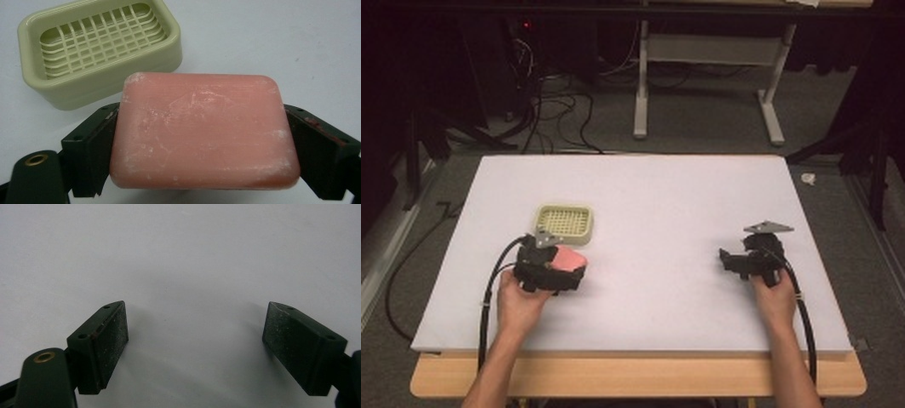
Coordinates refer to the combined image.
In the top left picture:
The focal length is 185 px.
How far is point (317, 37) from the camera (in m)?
0.191
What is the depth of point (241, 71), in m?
0.171
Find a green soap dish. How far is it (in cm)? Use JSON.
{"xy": [100, 46], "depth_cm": 16.1}
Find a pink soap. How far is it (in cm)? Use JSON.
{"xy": [204, 131], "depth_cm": 7.4}
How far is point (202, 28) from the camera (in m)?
0.195
